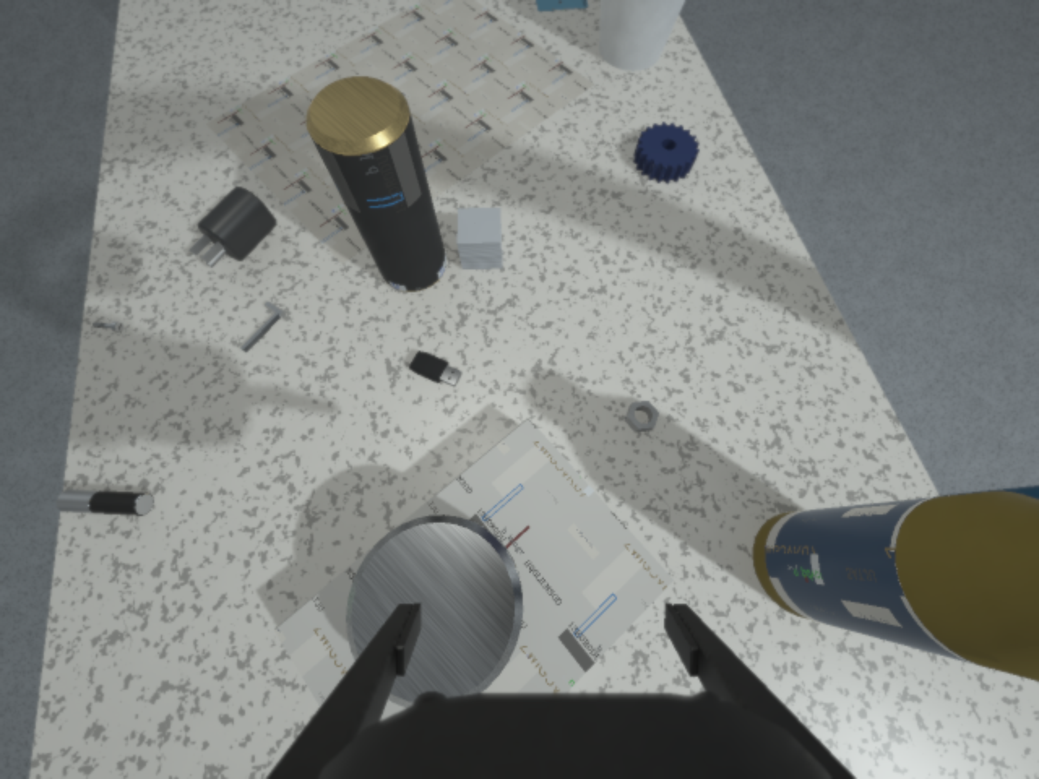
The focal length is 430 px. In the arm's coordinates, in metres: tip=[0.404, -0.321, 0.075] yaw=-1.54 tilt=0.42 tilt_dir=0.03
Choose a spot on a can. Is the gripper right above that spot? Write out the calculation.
Can: at (452, 599)
Where the gripper would land: (528, 573)
Offset right in the picture: about -0.037 m
Offset up in the picture: about -0.009 m
Picture right, in the arm's axes = (cos(yaw), sin(yaw)) = (cos(-1.54), sin(-1.54)) = (0.031, -1.000)
Picture up, in the arm's axes = (-sin(yaw), cos(yaw)) = (1.000, 0.031)
Move = offset right * picture right + offset up * picture up = -0.037 * (0.031, -1.000) + (-0.009) * (1.000, 0.031) = (-0.010, 0.037) m
New position = tip + move = (0.404, -0.321) + (-0.010, 0.037) = (0.394, -0.284) m
Length of the move = sqrt((-0.010)^2 + 0.037^2) = 0.038 m
Lined up (within 0.02 m)? 0.038 >= 0.02, so no
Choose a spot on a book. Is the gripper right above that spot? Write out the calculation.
Book: at (551, 554)
Where the gripper would land: (528, 573)
Offset right in the picture: about 0.012 m
Offset up in the picture: about 0.011 m
Picture right, in the arm's axes = (cos(yaw), sin(yaw)) = (cos(-1.54), sin(-1.54)) = (0.031, -1.000)
Picture up, in the arm's axes = (-sin(yaw), cos(yaw)) = (1.000, 0.031)
Move = offset right * picture right + offset up * picture up = 0.012 * (0.031, -1.000) + 0.011 * (1.000, 0.031) = (0.011, -0.012) m
New position = tip + move = (0.404, -0.321) + (0.011, -0.012) = (0.415, -0.333) m
Length of the move = sqrt(0.011^2 + (-0.012)^2) = 0.016 m
Lined up (within 0.02 m)? 0.016 < 0.02, so yes
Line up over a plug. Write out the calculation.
Plug: at (434, 369)
Where the gripper would land: (528, 573)
Offset right in the picture: about -0.066 m
Offset up in the picture: about 0.132 m
Picture right, in the arm's axes = (cos(yaw), sin(yaw)) = (cos(-1.54), sin(-1.54)) = (0.031, -1.000)
Picture up, in the arm's axes = (-sin(yaw), cos(yaw)) = (1.000, 0.031)
Move = offset right * picture right + offset up * picture up = -0.066 * (0.031, -1.000) + 0.132 * (1.000, 0.031) = (0.130, 0.070) m
New position = tip + move = (0.404, -0.321) + (0.130, 0.070) = (0.534, -0.251) m
Length of the move = sqrt(0.130^2 + 0.070^2) = 0.148 m
Lined up before moving (within 0.02 m)? 0.148 >= 0.02, so no
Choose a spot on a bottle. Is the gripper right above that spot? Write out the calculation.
Bottle: at (916, 573)
Where the gripper would land: (528, 573)
Offset right in the picture: about 0.143 m
Offset up in the picture: about 0.007 m
Picture right, in the arm's axes = (cos(yaw), sin(yaw)) = (cos(-1.54), sin(-1.54)) = (0.031, -1.000)
Picture up, in the arm's axes = (-sin(yaw), cos(yaw)) = (1.000, 0.031)
Move = offset right * picture right + offset up * picture up = 0.143 * (0.031, -1.000) + 0.007 * (1.000, 0.031) = (0.011, -0.143) m
New position = tip + move = (0.404, -0.321) + (0.011, -0.143) = (0.415, -0.464) m
Length of the move = sqrt(0.011^2 + (-0.143)^2) = 0.143 m
Lined up (within 0.02 m)? 0.143 >= 0.02, so no
